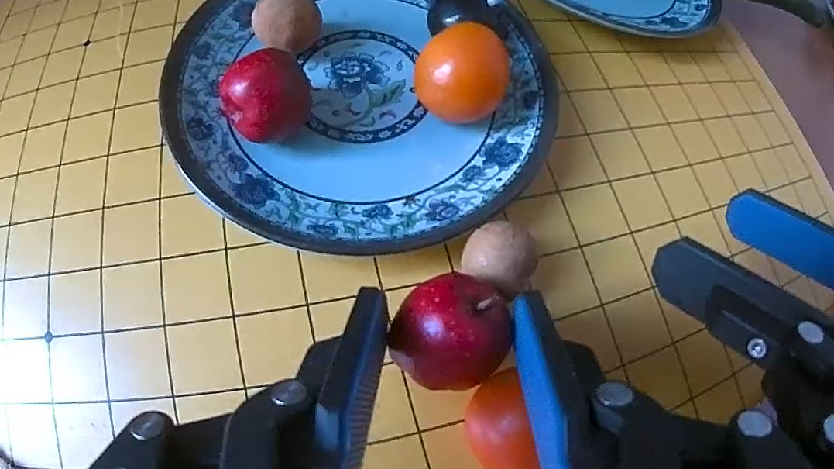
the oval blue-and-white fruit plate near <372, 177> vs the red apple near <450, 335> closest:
red apple
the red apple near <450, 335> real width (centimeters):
3.1
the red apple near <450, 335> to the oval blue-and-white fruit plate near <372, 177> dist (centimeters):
6.5
